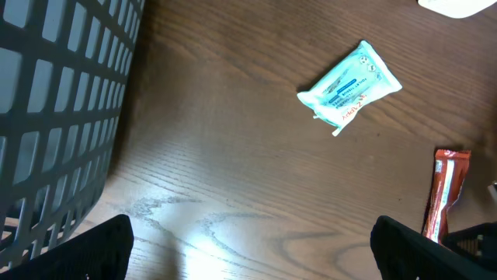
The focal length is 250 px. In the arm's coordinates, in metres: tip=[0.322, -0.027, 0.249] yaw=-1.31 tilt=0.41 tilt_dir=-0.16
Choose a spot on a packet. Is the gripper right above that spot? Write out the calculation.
Packet: pixel (359, 81)
Where the gripper would land: (216, 148)
Gap right in the picture ≈ 0.189 m
Gap up in the picture ≈ 0.095 m
Picture right, in the arm's axes = (cos(yaw), sin(yaw)) = (cos(-1.31), sin(-1.31)) = (0.258, -0.966)
Picture up, in the arm's axes = (-sin(yaw), cos(yaw)) = (0.966, 0.258)
Move = gap right × picture right + gap up × picture up = 0.189 × (0.258, -0.966) + 0.095 × (0.966, 0.258) = (0.141, -0.158) m
New position = tip + move = (0.322, -0.027) + (0.141, -0.158) = (0.463, -0.185) m
Length of the move = √(0.141² + (-0.158)²) = 0.212 m
Lined up (within 0.02 m)? 0.212 ≥ 0.02, so no
